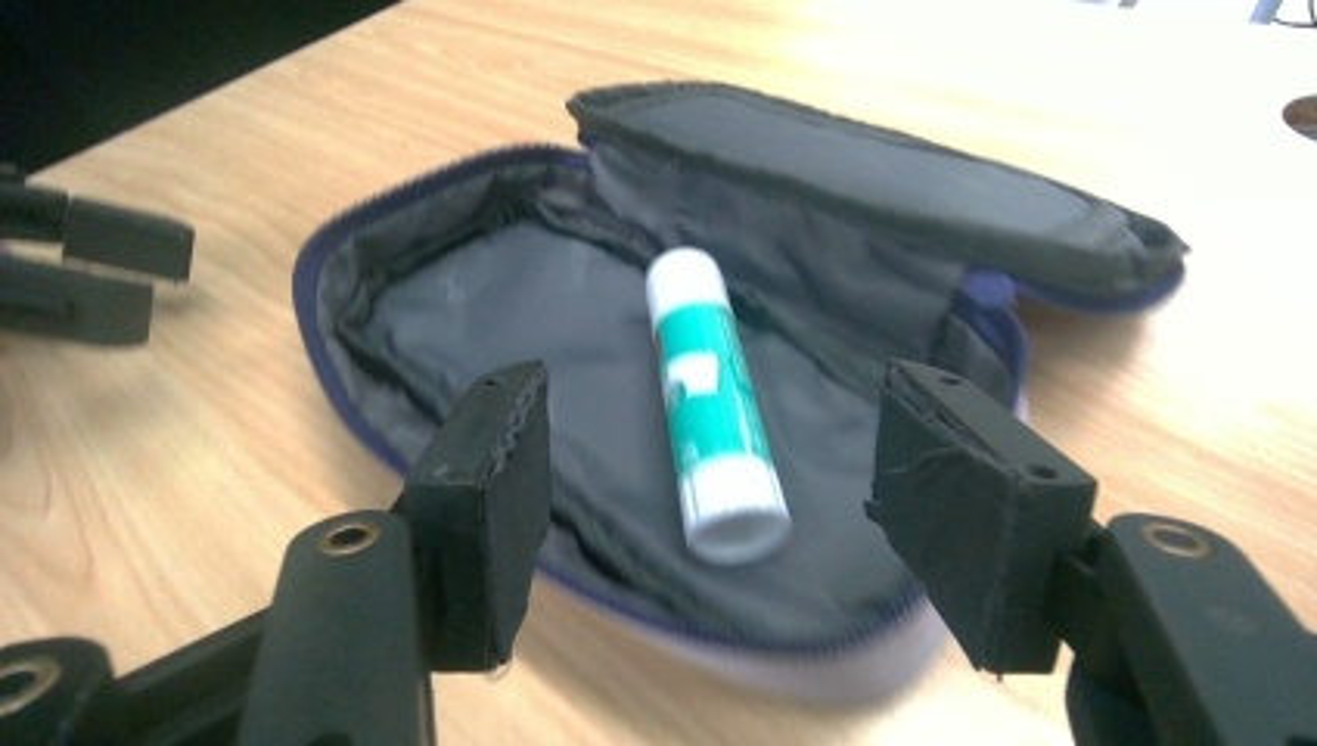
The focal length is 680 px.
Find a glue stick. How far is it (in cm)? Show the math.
Position in the image: (712, 402)
Edge pixels: (667, 418), (754, 394)
Apparent span = sqrt((754 - 667)**2 + (418 - 394)**2) = 90 px
Physical span ~ 2.4 cm
Depth = focal length * physical span / apparent span = 680 * 2.4 / 90 = 18.1 cm
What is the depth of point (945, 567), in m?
0.08
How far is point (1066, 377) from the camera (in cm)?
20.4
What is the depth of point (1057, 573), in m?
0.07
